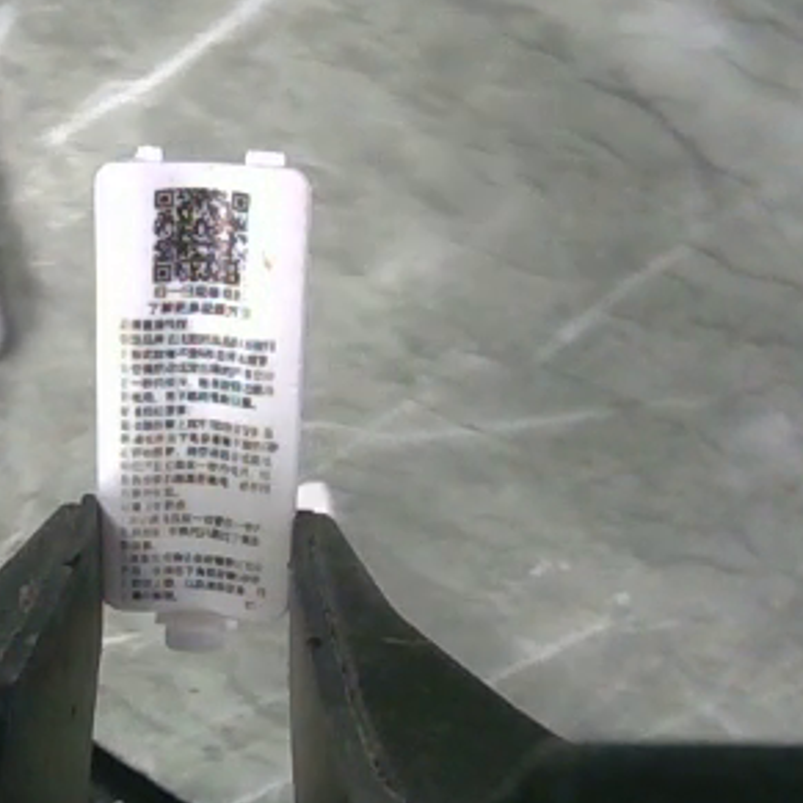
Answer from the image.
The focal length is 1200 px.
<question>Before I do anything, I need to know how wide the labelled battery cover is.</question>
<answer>About 2.3 cm</answer>
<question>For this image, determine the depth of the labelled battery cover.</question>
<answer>About 13.7 cm</answer>
